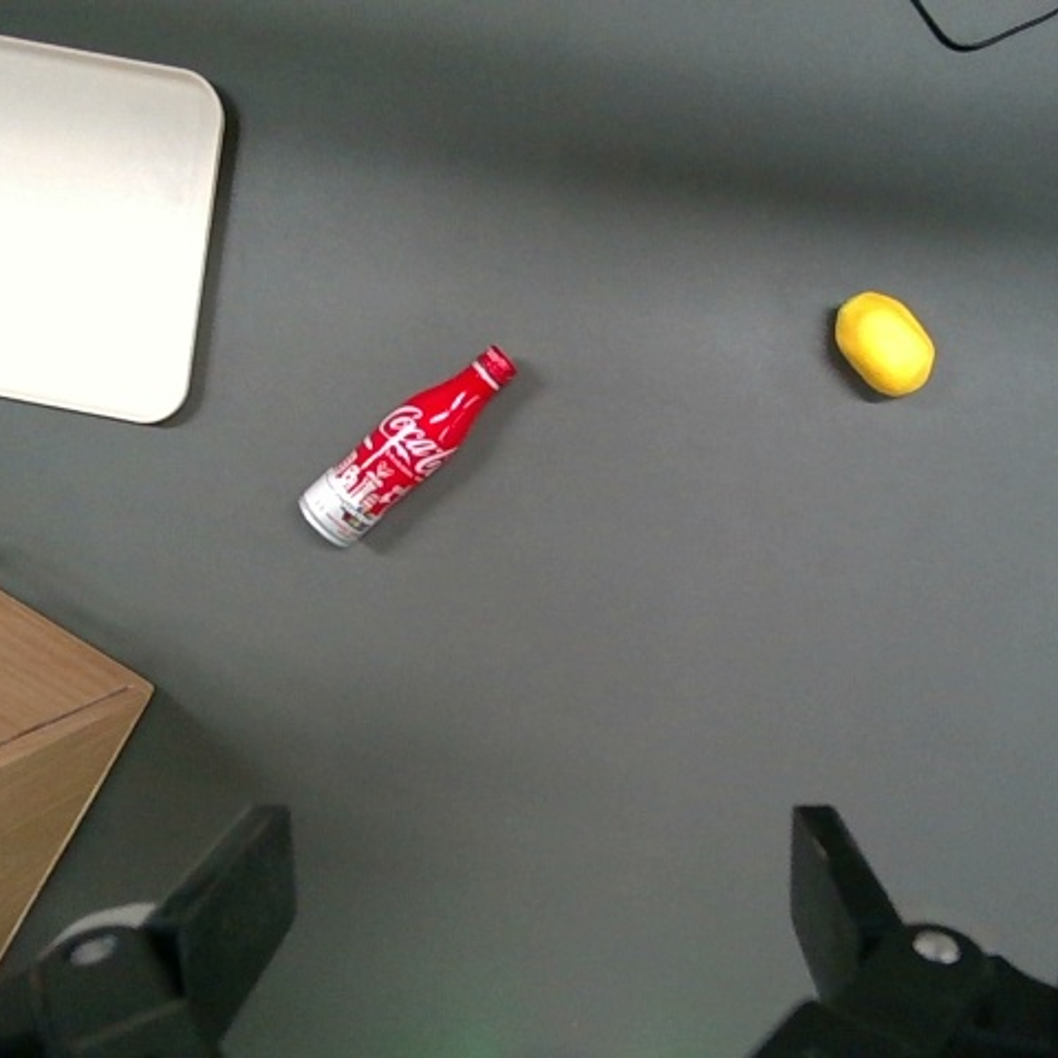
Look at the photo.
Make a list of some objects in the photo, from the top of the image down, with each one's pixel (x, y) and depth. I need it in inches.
yellow lemon: [882, 340], 23.8 in
red coca-cola bottle: [419, 435], 24.4 in

